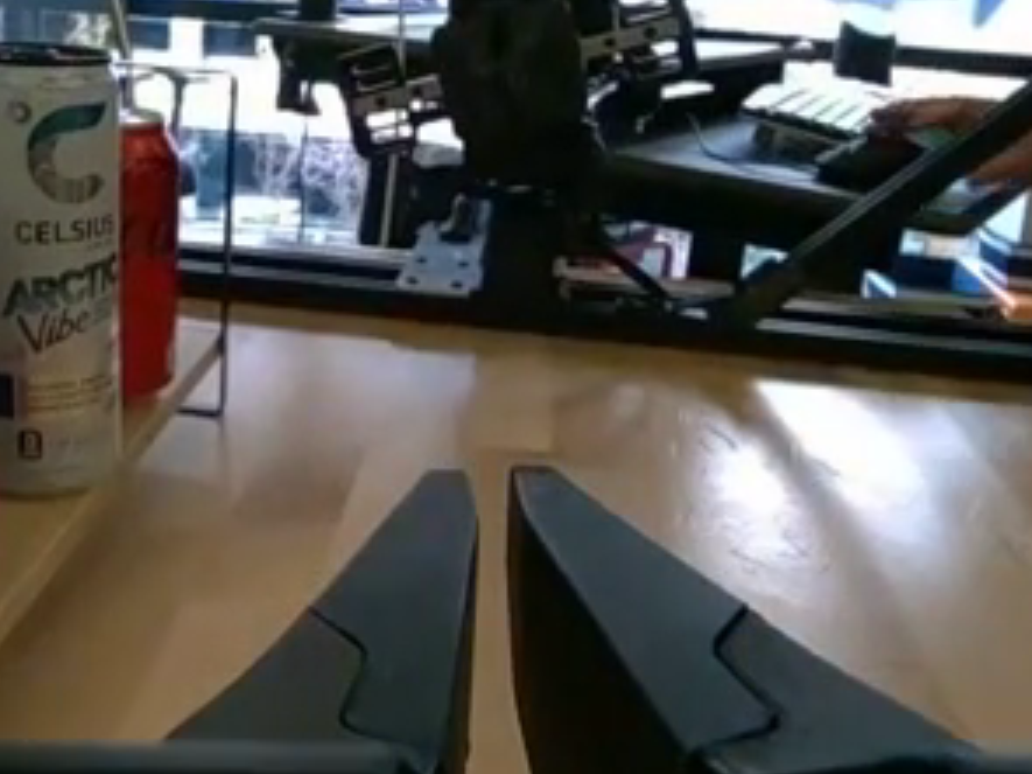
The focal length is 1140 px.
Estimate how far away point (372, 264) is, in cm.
82.1
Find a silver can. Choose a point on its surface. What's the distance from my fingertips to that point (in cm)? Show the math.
Where the fingertips would meet: pixel (478, 515), depth ≈ 11.0 cm
Silver can: pixel (33, 106), depth ≈ 36.4 cm
Ahead = object depth - fingertip depth = 36.4 - 11.0 = 25.4 cm
Right of the fingertips ≈ -11.9 cm
Down from the fingertips ≈ -8.7 cm
Straight-line distance = √(ahead² + right² + down²) = √(25.4² + (-11.9)² + (-8.7)²) = 29.4 cm
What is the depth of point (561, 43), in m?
0.553
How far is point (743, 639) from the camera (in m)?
0.070
